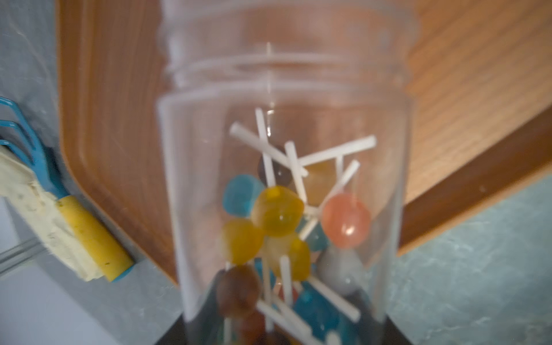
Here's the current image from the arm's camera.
### If a hook dragged the brown tray at (481, 55) horizontally until it lined up with the picture's centre, would it move right or left?
left

### Which direction, left or right, would a camera pan that heads away from the yellow handle?
right

### A stop to keep the yellow handle from being dragged toward the gripper should go on which side of the yellow handle, right or left, in the camera's view?
right

